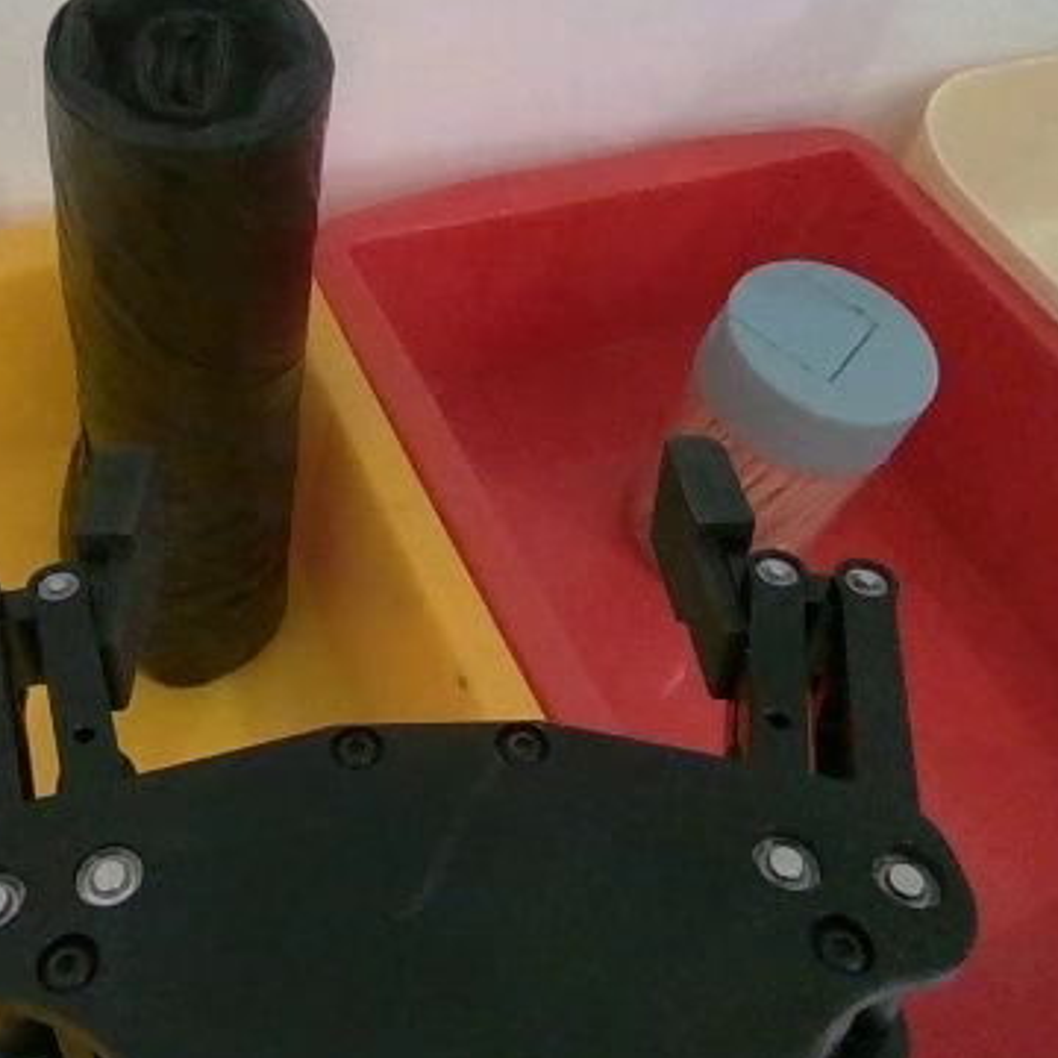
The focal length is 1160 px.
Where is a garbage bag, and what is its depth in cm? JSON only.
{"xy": [186, 330], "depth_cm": 18.8}
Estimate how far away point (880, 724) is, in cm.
13.3
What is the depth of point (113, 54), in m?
0.18
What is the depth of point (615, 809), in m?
0.11
